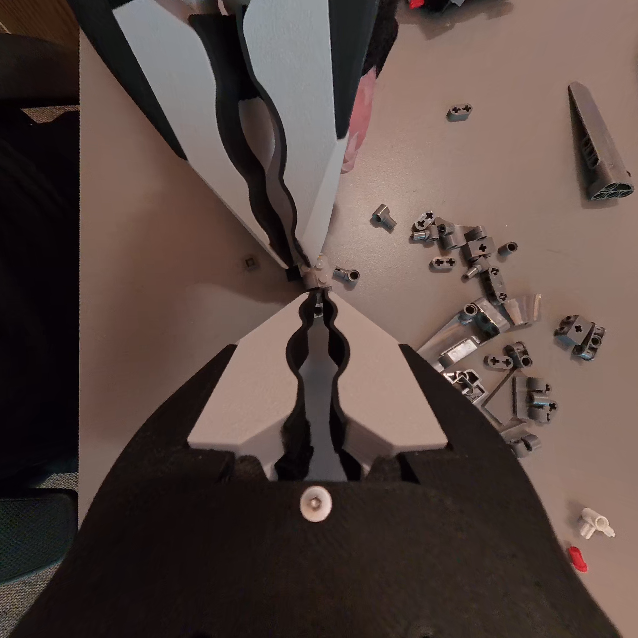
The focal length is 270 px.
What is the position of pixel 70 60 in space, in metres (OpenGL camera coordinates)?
(-0.309, 0.322, -0.333)

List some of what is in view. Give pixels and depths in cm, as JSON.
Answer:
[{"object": "worktop", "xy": [431, 155], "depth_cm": 17.8}]

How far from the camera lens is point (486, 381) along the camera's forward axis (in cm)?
16.2

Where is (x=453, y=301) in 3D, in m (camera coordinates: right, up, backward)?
(0.084, 0.011, -0.168)

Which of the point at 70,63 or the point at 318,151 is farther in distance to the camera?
the point at 70,63

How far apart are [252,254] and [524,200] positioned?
0.596 feet

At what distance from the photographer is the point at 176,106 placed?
0.092m

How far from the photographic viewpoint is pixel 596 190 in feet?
0.561

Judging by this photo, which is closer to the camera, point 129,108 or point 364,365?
point 364,365

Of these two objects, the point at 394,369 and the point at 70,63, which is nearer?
the point at 394,369

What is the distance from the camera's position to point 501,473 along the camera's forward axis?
0.191 feet

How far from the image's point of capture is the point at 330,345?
0.110m

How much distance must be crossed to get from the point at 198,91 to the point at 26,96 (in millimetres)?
440

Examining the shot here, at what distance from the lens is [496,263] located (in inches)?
6.75

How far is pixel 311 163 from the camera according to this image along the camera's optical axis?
0.321 feet

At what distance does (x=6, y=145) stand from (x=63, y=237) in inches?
3.37

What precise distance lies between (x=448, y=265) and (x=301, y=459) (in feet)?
0.477

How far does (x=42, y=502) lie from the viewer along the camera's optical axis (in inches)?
10.59
